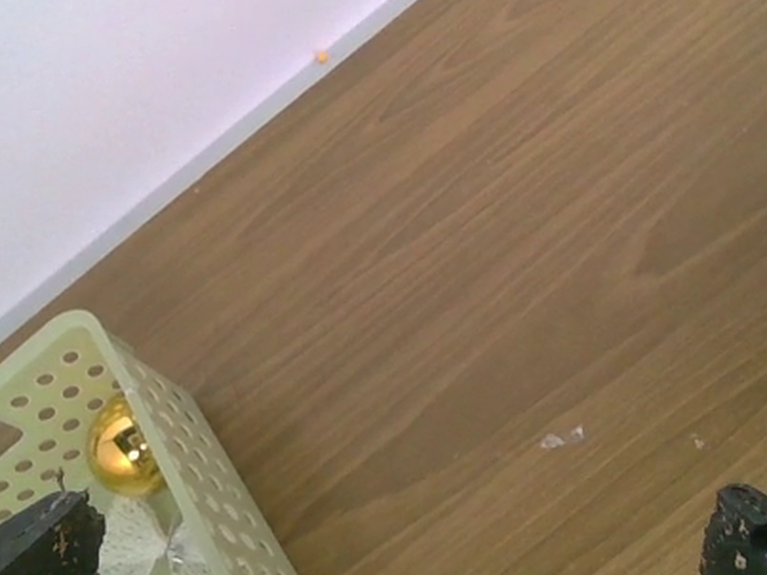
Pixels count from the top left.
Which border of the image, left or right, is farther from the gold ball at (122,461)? Right.
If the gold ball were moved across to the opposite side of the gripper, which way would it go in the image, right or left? Right.
